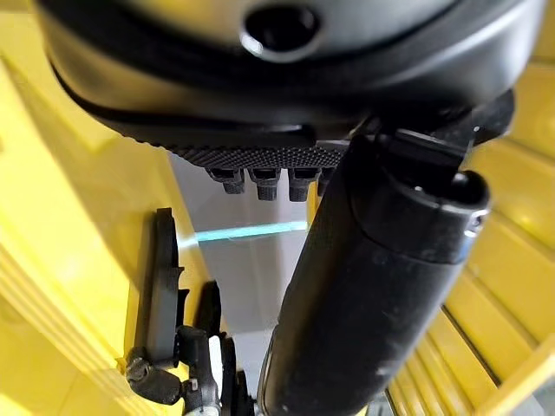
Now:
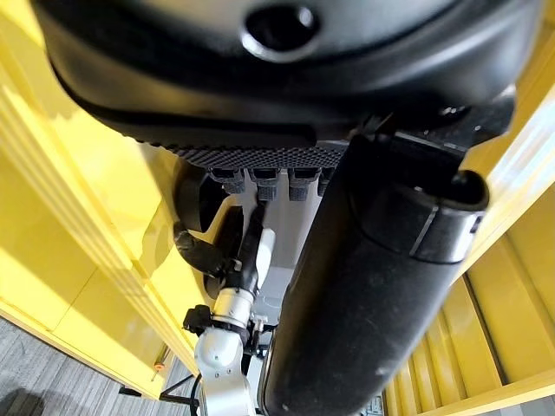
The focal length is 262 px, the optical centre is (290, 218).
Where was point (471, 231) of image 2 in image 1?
on the gripper
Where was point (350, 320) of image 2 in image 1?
on the gripper
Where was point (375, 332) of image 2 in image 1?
on the gripper
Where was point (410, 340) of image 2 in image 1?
on the gripper
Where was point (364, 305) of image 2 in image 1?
on the gripper
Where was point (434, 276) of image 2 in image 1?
on the gripper
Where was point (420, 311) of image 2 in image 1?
on the gripper
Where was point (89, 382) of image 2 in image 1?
out of view
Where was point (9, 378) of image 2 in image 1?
out of view
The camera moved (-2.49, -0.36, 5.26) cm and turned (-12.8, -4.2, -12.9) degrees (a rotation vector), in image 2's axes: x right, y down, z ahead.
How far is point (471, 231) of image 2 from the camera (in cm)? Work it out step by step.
Same point in image 1: it moves with the camera, so can't triangulate
Depth ≈ 6.3 cm
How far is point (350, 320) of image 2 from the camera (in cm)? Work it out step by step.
Same point in image 1: it moves with the camera, so can't triangulate
Depth ≈ 7.8 cm
